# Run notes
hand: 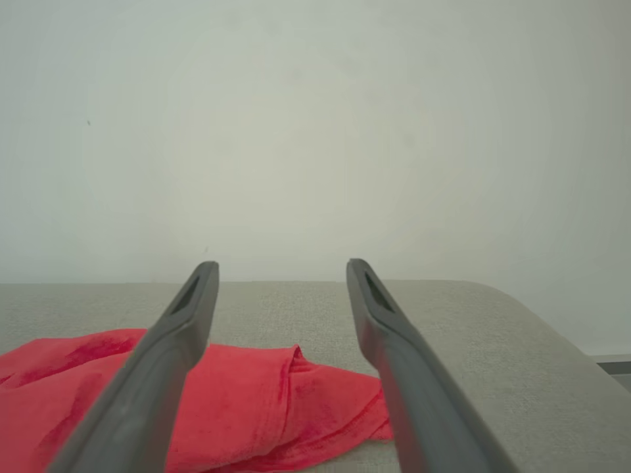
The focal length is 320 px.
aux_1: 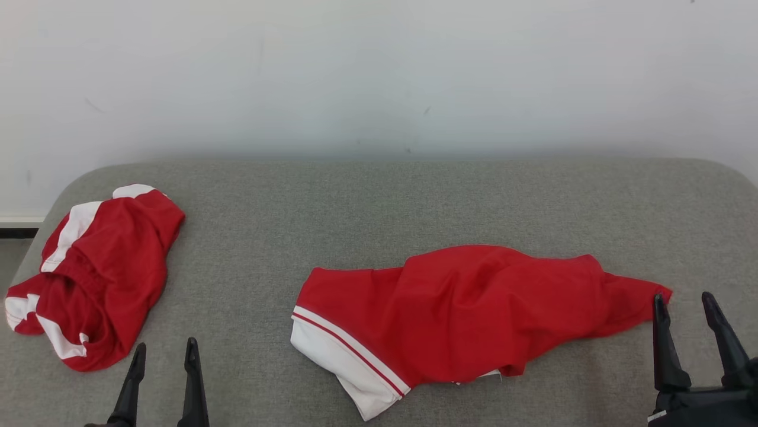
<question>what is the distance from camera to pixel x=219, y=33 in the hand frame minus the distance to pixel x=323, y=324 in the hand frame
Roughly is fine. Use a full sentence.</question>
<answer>The depth gap between pixel x=323, y=324 in the hand frame and the farther pixel x=219, y=33 in the hand frame is 16 cm.</answer>
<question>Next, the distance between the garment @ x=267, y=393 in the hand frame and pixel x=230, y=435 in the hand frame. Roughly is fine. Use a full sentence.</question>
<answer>From the garment @ x=267, y=393 in the hand frame to pixel x=230, y=435 in the hand frame it is 4 cm.</answer>
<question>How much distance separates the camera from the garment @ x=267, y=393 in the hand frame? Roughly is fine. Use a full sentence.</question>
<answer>The camera sees the garment @ x=267, y=393 in the hand frame at a depth of 22 cm.</answer>
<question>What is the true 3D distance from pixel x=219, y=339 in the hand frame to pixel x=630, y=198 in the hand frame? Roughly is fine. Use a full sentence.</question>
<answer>The estimated distance from pixel x=630, y=198 in the hand frame to pixel x=219, y=339 in the hand frame is 77 cm.</answer>
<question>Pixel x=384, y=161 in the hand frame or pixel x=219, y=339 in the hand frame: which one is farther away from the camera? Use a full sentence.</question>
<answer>Checking pixel x=384, y=161 in the hand frame against pixel x=219, y=339 in the hand frame, the farther from the camera turns out to be pixel x=384, y=161 in the hand frame.</answer>
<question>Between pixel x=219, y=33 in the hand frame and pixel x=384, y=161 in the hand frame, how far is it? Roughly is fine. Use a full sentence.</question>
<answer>The real-world distance between pixel x=384, y=161 in the hand frame and pixel x=219, y=33 in the hand frame is approximately 35 cm.</answer>
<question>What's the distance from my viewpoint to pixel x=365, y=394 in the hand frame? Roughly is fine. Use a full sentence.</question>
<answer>The distance from the camera to pixel x=365, y=394 in the hand frame comes out to 23 cm.</answer>
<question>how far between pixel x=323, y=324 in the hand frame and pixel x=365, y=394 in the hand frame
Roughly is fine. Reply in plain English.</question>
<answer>Straight-line distance, pixel x=323, y=324 in the hand frame to pixel x=365, y=394 in the hand frame: 14 cm.</answer>
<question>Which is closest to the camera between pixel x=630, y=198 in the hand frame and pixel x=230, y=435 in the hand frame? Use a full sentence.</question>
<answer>Of pixel x=630, y=198 in the hand frame and pixel x=230, y=435 in the hand frame, the camera is closer to pixel x=230, y=435 in the hand frame.</answer>
